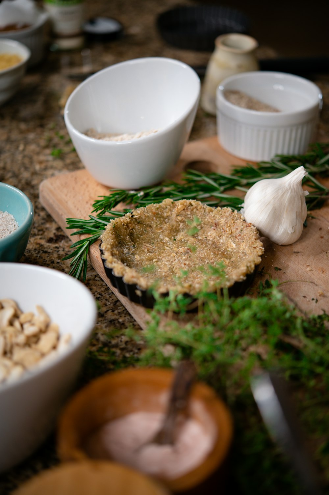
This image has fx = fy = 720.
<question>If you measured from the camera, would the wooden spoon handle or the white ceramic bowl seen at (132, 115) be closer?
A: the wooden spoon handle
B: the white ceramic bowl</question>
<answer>A</answer>
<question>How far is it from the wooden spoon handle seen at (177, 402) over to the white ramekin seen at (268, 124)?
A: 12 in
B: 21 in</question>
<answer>A</answer>
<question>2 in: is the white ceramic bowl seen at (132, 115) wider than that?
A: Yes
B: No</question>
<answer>A</answer>
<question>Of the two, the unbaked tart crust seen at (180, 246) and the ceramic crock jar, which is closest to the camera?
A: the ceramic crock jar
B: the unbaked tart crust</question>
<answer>B</answer>
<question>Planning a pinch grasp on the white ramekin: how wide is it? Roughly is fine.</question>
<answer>4 in.</answer>
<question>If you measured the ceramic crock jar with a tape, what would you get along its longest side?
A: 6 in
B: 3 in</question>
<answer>B</answer>
